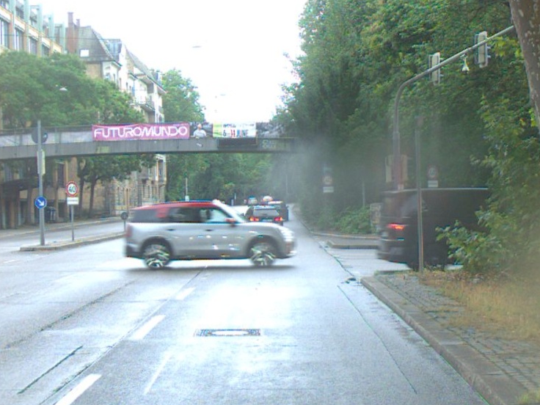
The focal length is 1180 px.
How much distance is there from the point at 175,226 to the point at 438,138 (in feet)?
132

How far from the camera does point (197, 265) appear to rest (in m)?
30.9

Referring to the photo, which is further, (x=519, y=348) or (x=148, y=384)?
(x=519, y=348)

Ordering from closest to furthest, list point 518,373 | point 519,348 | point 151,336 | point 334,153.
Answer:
point 518,373, point 519,348, point 151,336, point 334,153

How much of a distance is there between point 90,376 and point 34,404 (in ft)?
4.48

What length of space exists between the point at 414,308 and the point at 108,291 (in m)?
7.67

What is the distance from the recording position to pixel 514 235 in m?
21.1

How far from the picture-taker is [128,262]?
98.3ft

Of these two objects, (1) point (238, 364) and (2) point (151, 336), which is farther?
(2) point (151, 336)

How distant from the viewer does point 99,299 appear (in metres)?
20.3

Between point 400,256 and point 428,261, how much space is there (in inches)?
24.8

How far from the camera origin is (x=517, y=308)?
1471 cm

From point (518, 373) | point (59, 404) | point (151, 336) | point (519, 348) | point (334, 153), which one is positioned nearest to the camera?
point (59, 404)

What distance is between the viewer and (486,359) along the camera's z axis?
10.7 meters

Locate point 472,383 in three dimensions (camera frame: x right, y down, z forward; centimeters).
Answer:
(174, 147, 1014)

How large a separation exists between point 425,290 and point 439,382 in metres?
8.99

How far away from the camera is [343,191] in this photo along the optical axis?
2453 inches

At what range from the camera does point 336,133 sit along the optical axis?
62.1 m

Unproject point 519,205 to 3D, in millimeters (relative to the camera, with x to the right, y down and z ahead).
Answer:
(4790, 46, 22738)

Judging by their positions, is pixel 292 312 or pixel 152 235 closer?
pixel 292 312

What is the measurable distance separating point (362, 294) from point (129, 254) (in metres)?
11.1

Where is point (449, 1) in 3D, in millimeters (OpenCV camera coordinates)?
(8091, -8621, 53213)

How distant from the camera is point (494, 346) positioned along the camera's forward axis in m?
11.5
